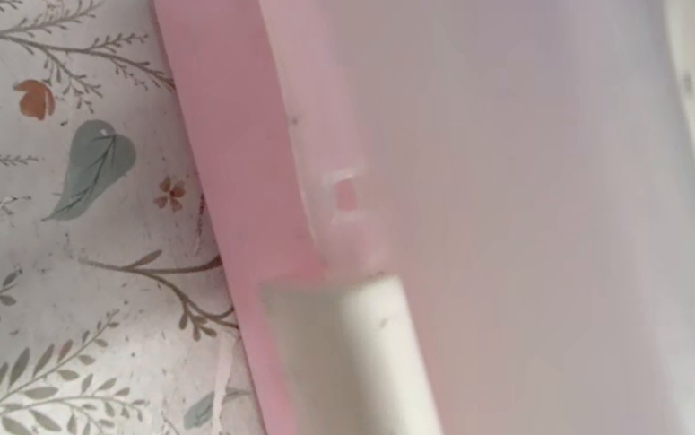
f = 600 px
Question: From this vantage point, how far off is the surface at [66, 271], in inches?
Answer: around 6.3 in

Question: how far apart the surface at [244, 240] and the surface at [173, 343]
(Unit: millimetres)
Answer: around 38 mm

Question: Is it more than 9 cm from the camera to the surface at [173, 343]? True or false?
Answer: true

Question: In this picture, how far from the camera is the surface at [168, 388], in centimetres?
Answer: around 17.8 cm

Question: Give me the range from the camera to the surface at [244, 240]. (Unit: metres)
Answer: around 0.177 m

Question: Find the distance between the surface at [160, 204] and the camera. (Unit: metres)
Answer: around 0.183 m

